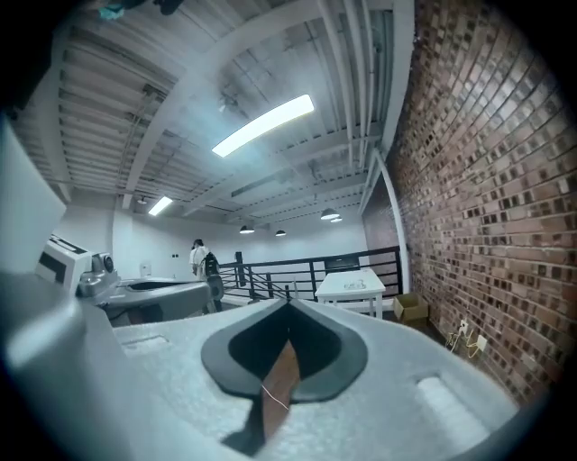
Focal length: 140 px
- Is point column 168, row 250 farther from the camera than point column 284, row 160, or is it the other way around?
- point column 168, row 250
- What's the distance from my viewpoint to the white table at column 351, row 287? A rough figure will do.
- approximately 1.1 metres
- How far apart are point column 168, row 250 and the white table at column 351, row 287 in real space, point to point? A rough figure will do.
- approximately 4.9 metres
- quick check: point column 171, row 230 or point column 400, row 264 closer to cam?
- point column 400, row 264
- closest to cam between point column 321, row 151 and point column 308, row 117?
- point column 308, row 117
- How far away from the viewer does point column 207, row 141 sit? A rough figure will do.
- approximately 1.8 metres
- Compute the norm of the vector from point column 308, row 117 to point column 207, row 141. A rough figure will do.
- approximately 1.6 metres
